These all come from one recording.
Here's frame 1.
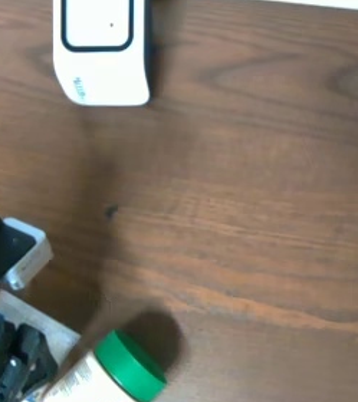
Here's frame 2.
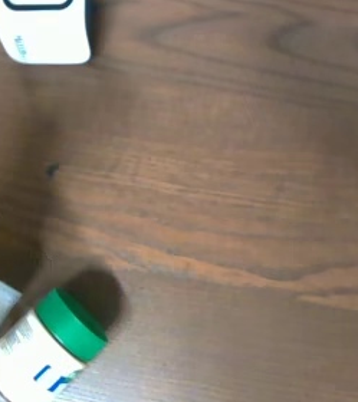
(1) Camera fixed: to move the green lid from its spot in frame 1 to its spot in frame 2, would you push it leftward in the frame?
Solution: Yes.
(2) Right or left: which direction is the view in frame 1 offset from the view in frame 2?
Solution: Left.
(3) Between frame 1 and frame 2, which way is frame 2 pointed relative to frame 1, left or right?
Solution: Right.
